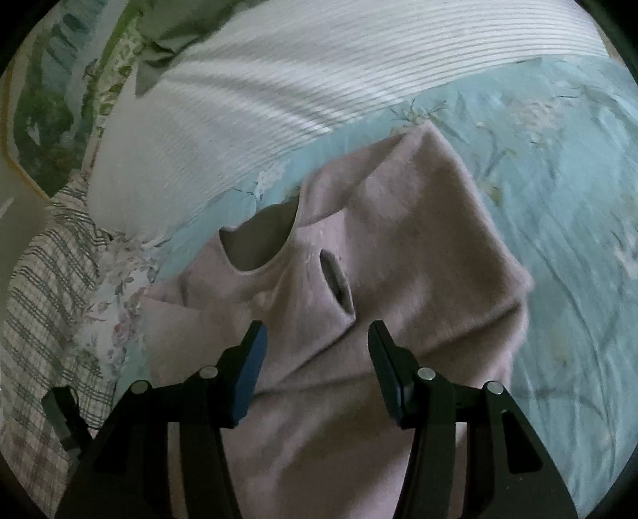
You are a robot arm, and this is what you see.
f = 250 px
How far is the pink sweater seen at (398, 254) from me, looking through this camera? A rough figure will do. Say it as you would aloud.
One hundred eighty-nine millimetres.
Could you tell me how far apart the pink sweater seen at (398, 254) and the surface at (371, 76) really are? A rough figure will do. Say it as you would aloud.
Two hundred eighty-nine millimetres.
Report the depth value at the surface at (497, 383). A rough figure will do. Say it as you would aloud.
Sixty-three millimetres.
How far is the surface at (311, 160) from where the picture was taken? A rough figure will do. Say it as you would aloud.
Three hundred fifty-three millimetres.
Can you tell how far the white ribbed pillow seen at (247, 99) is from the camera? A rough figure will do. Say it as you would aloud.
Three hundred twenty-five millimetres.
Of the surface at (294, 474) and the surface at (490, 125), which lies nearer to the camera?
The surface at (294, 474).
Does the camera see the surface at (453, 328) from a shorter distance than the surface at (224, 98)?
Yes.
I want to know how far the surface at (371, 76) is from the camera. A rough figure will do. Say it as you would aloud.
Two hundred eighty-three millimetres.
